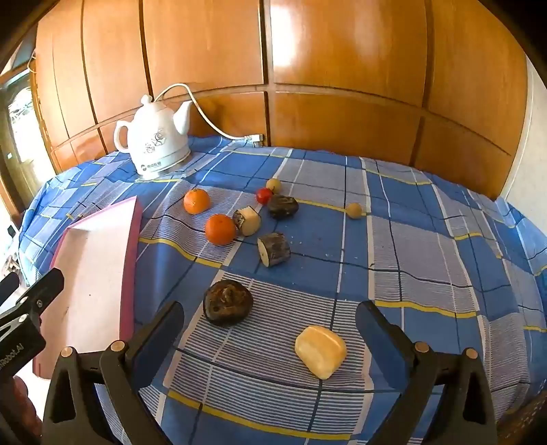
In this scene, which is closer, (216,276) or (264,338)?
(264,338)

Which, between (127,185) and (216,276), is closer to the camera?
(216,276)

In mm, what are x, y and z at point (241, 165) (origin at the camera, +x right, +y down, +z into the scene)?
(-57, -152, 413)

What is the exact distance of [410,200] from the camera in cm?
32.2

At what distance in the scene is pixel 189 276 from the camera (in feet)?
0.745

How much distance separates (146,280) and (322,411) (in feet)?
0.741

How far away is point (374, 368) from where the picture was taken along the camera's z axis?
0.477 ft

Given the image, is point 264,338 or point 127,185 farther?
point 127,185

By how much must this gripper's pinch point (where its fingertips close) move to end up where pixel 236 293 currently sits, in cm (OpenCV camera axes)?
(-3.1, 1.3, 5.8)

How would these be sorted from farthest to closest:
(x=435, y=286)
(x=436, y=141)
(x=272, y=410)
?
(x=436, y=141)
(x=435, y=286)
(x=272, y=410)

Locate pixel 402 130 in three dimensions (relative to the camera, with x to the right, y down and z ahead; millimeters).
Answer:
(317, -258, 376)

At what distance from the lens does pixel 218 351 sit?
0.544 feet

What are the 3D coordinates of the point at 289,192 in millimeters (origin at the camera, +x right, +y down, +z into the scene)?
(34, -78, 341)

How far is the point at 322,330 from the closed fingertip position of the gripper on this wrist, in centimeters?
6.6

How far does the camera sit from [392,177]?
0.379 meters

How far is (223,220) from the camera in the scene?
0.810 feet

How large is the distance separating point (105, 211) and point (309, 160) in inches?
16.55

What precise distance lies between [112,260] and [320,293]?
0.930 ft

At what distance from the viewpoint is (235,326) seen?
186mm

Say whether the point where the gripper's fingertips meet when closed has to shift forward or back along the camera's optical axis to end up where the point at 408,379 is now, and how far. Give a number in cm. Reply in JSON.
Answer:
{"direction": "back", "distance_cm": 8.0}

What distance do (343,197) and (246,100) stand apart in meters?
0.345

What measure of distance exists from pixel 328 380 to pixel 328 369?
1.8cm

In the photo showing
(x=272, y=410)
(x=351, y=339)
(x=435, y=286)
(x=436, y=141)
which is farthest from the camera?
(x=436, y=141)

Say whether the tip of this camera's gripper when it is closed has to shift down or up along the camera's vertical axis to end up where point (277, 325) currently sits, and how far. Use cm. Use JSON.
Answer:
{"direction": "down", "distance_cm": 4.5}

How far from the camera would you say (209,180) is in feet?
1.217

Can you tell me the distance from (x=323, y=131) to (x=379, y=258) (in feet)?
1.162

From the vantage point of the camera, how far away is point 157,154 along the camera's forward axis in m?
0.381
